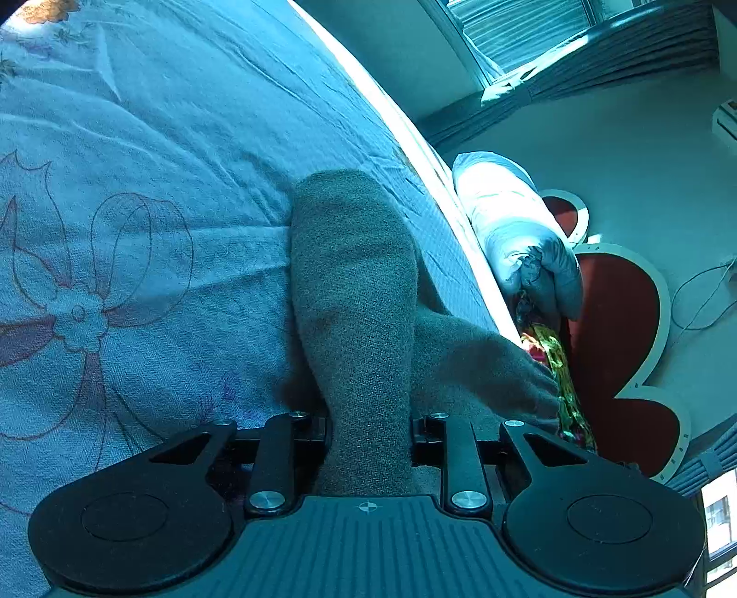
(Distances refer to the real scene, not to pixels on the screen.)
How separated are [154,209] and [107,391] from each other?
0.247 ft

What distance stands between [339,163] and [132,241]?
23.3 centimetres

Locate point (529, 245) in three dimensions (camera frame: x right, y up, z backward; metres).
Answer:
(0.423, 0.196, -0.827)

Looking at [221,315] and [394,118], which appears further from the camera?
[394,118]

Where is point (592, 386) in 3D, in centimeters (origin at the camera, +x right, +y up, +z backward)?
(85.1, -25.2, -109.7)

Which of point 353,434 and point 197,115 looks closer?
point 353,434

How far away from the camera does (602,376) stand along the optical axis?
1.08 metres

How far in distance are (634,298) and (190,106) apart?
148.0 cm

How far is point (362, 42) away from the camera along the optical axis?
1.15 metres

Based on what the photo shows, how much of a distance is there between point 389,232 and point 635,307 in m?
1.37

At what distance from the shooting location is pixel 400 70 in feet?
4.29

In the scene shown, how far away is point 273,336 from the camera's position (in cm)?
14.1

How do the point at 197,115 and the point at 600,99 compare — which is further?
the point at 600,99

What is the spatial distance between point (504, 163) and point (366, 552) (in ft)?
4.17

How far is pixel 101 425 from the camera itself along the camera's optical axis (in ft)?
0.23

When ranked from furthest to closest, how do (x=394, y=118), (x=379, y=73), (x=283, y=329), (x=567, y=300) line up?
1. (x=379, y=73)
2. (x=567, y=300)
3. (x=394, y=118)
4. (x=283, y=329)

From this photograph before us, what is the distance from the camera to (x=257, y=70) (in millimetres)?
241

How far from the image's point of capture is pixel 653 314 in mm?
1002

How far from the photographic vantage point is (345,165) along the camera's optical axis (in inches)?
11.87

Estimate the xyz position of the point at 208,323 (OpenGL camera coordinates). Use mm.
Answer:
(-58, -1, -116)

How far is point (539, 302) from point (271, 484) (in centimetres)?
108.5

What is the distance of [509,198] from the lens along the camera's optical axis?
939mm

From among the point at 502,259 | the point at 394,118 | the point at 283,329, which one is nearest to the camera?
the point at 283,329
